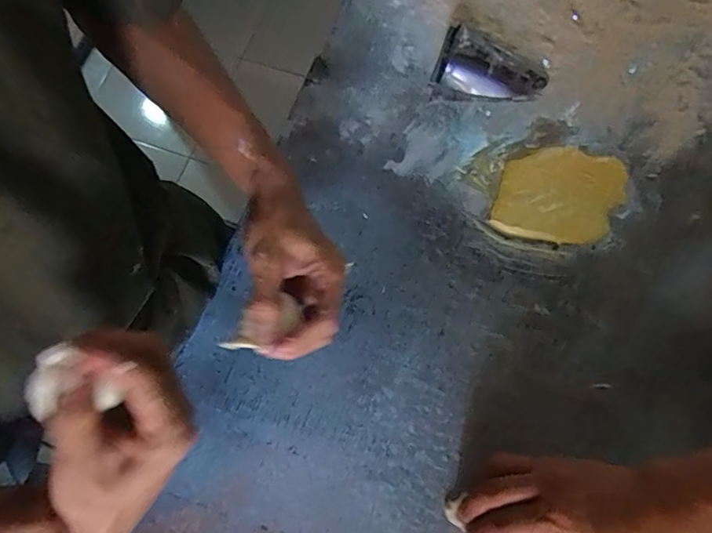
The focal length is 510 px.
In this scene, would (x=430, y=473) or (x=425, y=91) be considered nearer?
(x=430, y=473)

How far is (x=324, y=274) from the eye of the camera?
36.4 cm

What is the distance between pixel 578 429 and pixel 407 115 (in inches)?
14.68

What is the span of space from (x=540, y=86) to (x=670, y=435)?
390 millimetres

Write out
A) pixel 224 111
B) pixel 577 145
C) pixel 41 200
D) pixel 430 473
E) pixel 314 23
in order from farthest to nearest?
pixel 314 23 → pixel 577 145 → pixel 430 473 → pixel 224 111 → pixel 41 200

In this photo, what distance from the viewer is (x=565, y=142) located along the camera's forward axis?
1.853 ft

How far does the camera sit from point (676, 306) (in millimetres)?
512

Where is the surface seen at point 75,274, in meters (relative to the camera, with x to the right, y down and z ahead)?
(-0.181, 0.005, 0.326)

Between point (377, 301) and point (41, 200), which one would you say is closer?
point (41, 200)

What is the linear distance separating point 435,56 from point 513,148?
0.15m

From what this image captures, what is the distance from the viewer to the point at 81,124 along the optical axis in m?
0.33

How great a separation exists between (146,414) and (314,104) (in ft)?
1.37

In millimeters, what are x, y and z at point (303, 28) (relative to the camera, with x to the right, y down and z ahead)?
(-215, -977, 2073)

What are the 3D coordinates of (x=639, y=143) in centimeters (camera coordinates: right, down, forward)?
(31.6, -13.7, 56.3)

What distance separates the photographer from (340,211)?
21.27 inches

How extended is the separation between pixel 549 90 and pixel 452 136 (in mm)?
128

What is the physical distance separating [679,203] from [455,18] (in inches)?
13.23

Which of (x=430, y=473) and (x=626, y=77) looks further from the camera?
(x=626, y=77)

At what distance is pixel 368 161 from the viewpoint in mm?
557

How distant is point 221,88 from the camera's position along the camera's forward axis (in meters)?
0.40

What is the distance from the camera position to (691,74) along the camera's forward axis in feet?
1.96

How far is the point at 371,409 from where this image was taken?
0.48m

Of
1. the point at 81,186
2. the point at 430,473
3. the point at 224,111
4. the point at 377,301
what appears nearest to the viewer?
the point at 81,186
